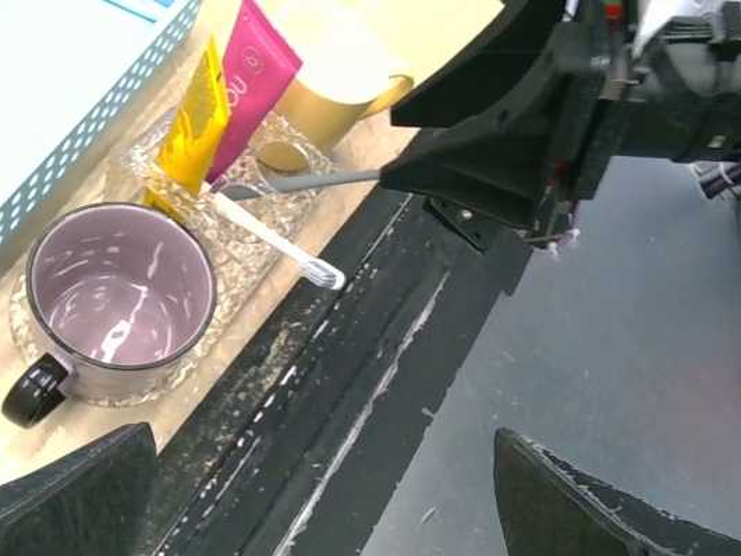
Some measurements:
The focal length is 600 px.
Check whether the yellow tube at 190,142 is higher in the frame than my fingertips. yes
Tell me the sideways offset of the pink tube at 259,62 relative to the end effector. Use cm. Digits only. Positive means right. -4.1
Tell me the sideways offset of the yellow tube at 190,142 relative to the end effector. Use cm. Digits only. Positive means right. -7.6
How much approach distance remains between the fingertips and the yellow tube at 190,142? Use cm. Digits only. 19.9
